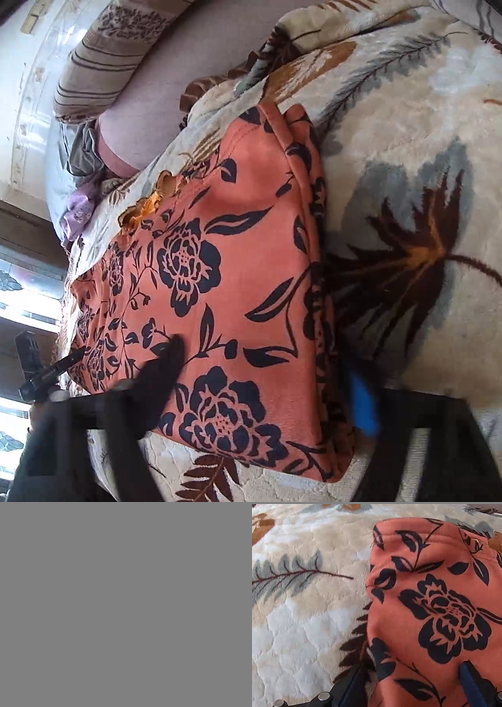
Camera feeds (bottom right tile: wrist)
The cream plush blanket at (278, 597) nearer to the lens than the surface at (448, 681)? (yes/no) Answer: No
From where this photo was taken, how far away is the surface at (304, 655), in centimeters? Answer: 11.6 cm
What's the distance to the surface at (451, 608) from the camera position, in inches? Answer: 4.8 in
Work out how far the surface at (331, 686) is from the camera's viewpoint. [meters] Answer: 0.107 m
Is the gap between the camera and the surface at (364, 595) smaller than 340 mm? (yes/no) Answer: Yes
